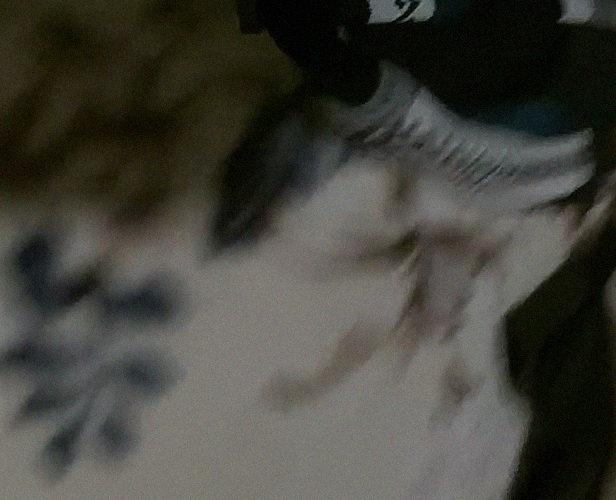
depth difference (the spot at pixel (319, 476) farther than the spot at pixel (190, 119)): 4.1 cm.
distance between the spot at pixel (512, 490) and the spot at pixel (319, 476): 13.7 cm.
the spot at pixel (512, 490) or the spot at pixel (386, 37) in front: The spot at pixel (386, 37).
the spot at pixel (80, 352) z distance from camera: 12.0 cm.
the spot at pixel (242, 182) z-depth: 13.7 cm.
